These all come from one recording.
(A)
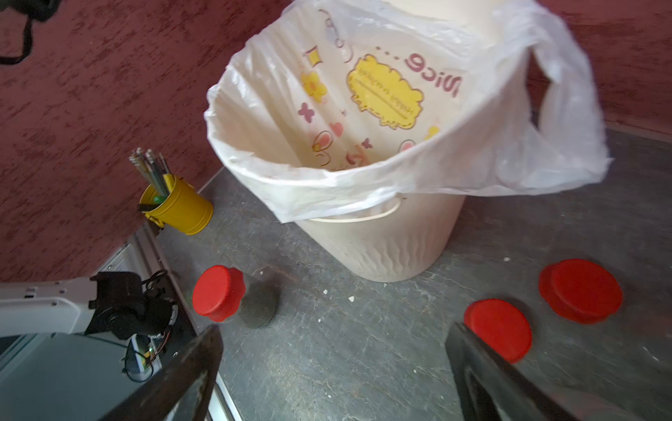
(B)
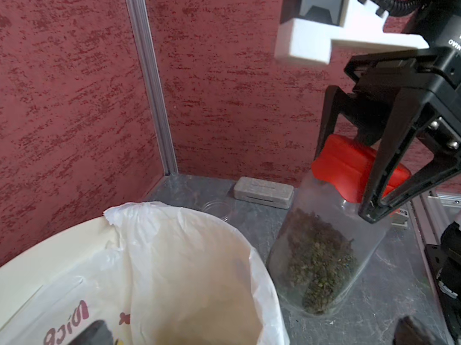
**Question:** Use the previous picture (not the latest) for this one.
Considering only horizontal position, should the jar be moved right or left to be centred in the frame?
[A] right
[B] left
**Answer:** A

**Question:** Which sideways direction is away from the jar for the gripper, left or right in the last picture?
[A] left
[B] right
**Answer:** A

